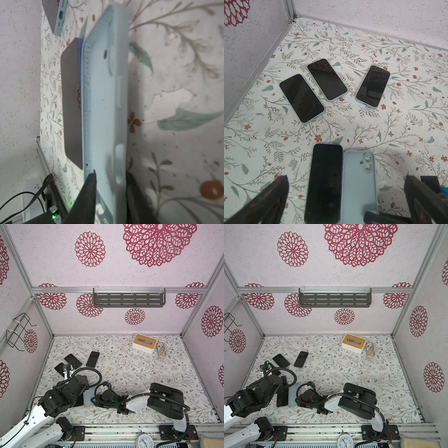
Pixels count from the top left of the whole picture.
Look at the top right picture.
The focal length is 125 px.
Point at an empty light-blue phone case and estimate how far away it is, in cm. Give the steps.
Pixel: (359, 184)
Edge pixels: (341, 187), (375, 187)
Apparent span = 375 - 341 = 34 px
Real span: about 7.7 cm
Depth = focal length * real span / apparent span = 125 * 7.7 / 34 = 28.3 cm
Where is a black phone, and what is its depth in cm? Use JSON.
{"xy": [323, 184], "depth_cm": 27.2}
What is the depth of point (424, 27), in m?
0.518
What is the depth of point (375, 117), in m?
0.362
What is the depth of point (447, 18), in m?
0.482
